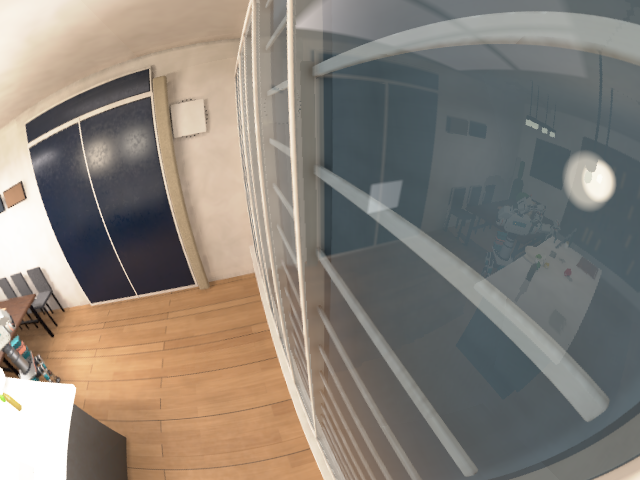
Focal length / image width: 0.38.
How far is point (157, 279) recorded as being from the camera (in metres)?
2.920

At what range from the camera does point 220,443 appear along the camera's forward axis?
144.0cm

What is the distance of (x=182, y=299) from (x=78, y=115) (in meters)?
2.860

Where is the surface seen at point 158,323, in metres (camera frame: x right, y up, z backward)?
(-2.132, -1.102, -2.564)

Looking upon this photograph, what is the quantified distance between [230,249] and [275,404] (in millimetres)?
2129

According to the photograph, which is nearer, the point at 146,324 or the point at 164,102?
the point at 164,102

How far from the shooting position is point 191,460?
1.235m

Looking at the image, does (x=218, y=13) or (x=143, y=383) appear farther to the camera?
(x=143, y=383)

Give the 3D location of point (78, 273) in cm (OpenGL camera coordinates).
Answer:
(-364.3, -50.5, -231.6)

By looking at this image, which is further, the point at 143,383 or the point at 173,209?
the point at 173,209

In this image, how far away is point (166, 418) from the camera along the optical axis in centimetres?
153.4

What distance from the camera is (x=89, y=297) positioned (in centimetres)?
253.9

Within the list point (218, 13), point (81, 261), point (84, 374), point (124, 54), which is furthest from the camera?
point (81, 261)

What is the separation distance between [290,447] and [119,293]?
3.234 m

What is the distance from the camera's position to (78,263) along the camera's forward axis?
226.5 cm

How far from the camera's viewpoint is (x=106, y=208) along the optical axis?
2.193 m

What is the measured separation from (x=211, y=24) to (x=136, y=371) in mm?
3655

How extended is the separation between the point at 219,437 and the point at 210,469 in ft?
1.096

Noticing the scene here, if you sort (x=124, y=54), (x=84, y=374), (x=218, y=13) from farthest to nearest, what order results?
(x=84, y=374) → (x=124, y=54) → (x=218, y=13)

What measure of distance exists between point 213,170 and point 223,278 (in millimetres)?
1619

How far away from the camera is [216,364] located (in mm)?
2174

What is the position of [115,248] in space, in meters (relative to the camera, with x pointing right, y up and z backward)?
(-2.782, -0.116, -2.461)

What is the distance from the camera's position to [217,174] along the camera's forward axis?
2.679m
